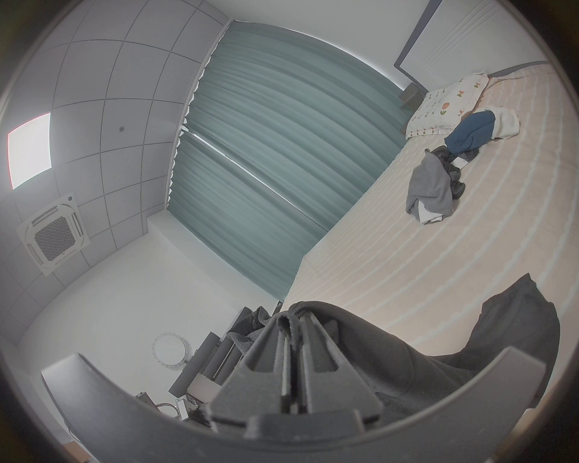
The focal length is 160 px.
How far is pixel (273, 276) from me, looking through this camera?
246.4 cm
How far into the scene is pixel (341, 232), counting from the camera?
113.4 cm
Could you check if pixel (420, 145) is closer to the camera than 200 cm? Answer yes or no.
yes
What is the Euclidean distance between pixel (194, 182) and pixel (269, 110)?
155.9 cm
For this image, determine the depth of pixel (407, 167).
73.8 cm
